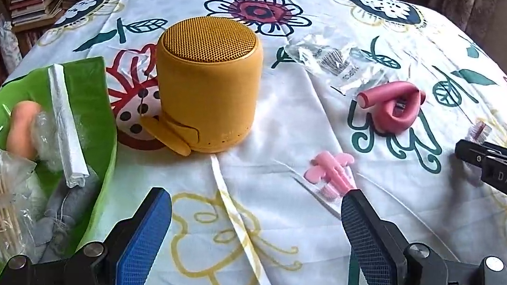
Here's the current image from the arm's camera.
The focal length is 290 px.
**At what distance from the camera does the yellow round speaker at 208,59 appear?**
about 15.7 cm

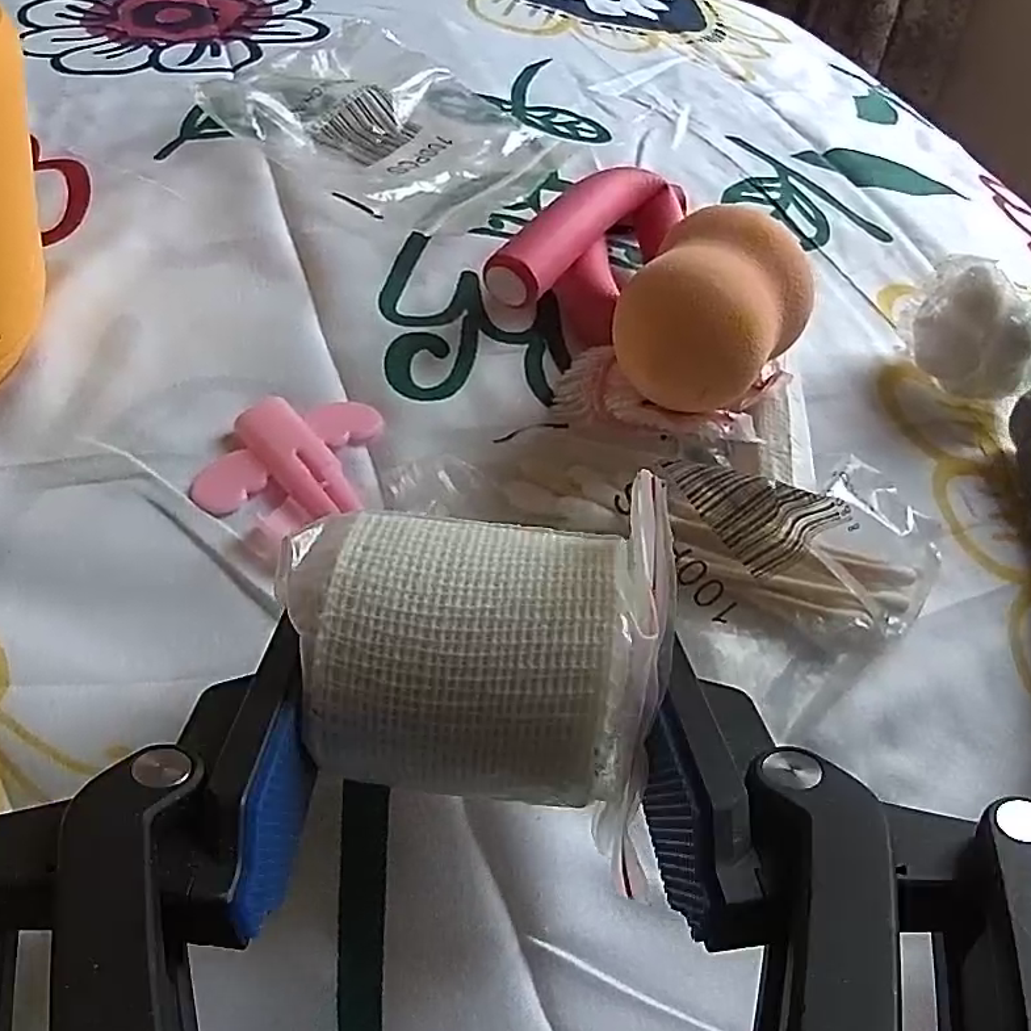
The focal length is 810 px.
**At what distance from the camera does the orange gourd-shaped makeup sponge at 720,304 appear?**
about 15.3 cm

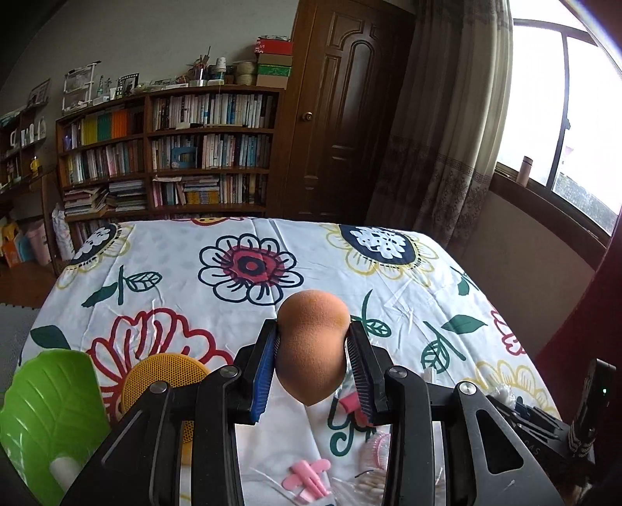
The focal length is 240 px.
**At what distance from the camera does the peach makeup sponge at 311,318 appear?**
about 10.0 cm

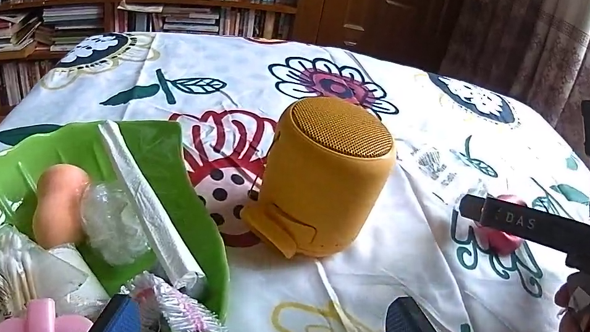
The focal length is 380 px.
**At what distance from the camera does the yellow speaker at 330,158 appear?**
about 18.7 cm

